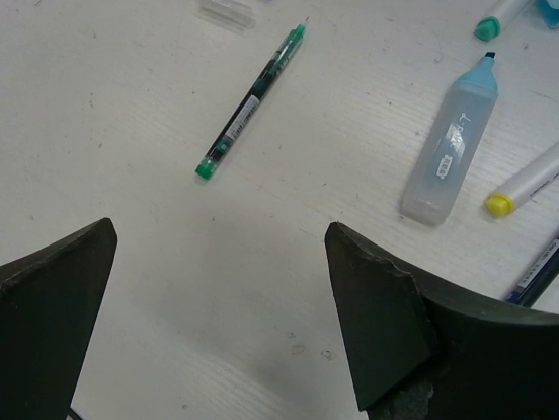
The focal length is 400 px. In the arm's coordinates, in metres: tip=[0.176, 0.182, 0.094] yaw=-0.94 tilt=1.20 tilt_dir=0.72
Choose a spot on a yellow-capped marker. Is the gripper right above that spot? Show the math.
Yellow-capped marker: pixel (525, 187)
Where the gripper would land: (256, 259)
Gap right in the image ≈ 0.140 m
Gap up in the image ≈ 0.033 m
Image right, in the arm's axes = (cos(yaw), sin(yaw)) = (cos(-0.94), sin(-0.94)) = (0.590, -0.808)
Image up, in the arm's axes = (-sin(yaw), cos(yaw)) = (0.808, 0.590)
Move = gap right * image right + gap up * image up = 0.140 * (0.590, -0.808) + 0.033 * (0.808, 0.590) = (0.109, -0.094) m
Target = tip + move = (0.176, 0.182) + (0.109, -0.094) = (0.285, 0.088) m
Length of the move = sqrt(0.109^2 + (-0.094)^2) = 0.144 m
Lined up (within 0.02 m)? 0.144 >= 0.02, so no
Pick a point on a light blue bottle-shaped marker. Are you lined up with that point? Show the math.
Light blue bottle-shaped marker: pixel (449, 146)
Where the gripper would land: (256, 259)
Gap right in the image ≈ 0.105 m
Gap up in the image ≈ 0.055 m
Image right, in the arm's axes = (cos(yaw), sin(yaw)) = (cos(-0.94), sin(-0.94)) = (0.590, -0.808)
Image up, in the arm's axes = (-sin(yaw), cos(yaw)) = (0.808, 0.590)
Move = gap right * image right + gap up * image up = 0.105 * (0.590, -0.808) + 0.055 * (0.808, 0.590) = (0.106, -0.052) m
Target = tip + move = (0.176, 0.182) + (0.106, -0.052) = (0.282, 0.130) m
Length of the move = sqrt(0.106^2 + (-0.052)^2) = 0.118 m
Lined up (within 0.02 m)? 0.118 >= 0.02, so no
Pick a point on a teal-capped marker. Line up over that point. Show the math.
Teal-capped marker: pixel (511, 11)
Where the gripper would land: (256, 259)
Gap right in the image ≈ 0.153 m
Gap up in the image ≈ 0.140 m
Image right, in the arm's axes = (cos(yaw), sin(yaw)) = (cos(-0.94), sin(-0.94)) = (0.590, -0.808)
Image up, in the arm's axes = (-sin(yaw), cos(yaw)) = (0.808, 0.590)
Move = gap right * image right + gap up * image up = 0.153 * (0.590, -0.808) + 0.140 * (0.808, 0.590) = (0.203, -0.041) m
Target = tip + move = (0.176, 0.182) + (0.203, -0.041) = (0.379, 0.141) m
Length of the move = sqrt(0.203^2 + (-0.041)^2) = 0.207 m
Lined up before the move (within 0.02 m)? 0.207 >= 0.02, so no
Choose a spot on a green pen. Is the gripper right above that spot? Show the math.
Green pen: pixel (251, 100)
Where the gripper would land: (256, 259)
Gap right in the image ≈ -0.001 m
Gap up in the image ≈ 0.095 m
Image right, in the arm's axes = (cos(yaw), sin(yaw)) = (cos(-0.94), sin(-0.94)) = (0.590, -0.808)
Image up, in the arm's axes = (-sin(yaw), cos(yaw)) = (0.808, 0.590)
Move = gap right * image right + gap up * image up = -0.001 * (0.590, -0.808) + 0.095 * (0.808, 0.590) = (0.076, 0.057) m
Target = tip + move = (0.176, 0.182) + (0.076, 0.057) = (0.252, 0.239) m
Length of the move = sqrt(0.076^2 + 0.057^2) = 0.095 m
Lined up (within 0.02 m)? 0.095 >= 0.02, so no
